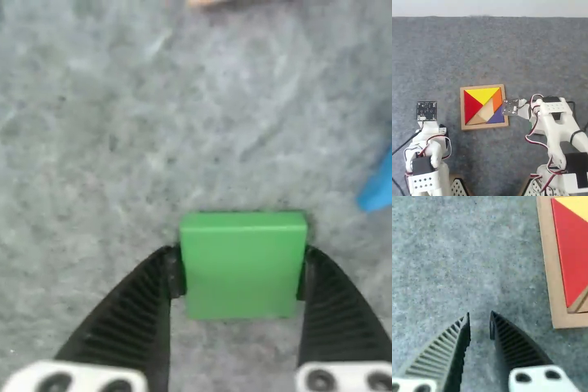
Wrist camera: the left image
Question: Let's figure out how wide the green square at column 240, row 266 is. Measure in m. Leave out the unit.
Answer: 0.03

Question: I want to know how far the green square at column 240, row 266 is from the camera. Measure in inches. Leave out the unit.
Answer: 4

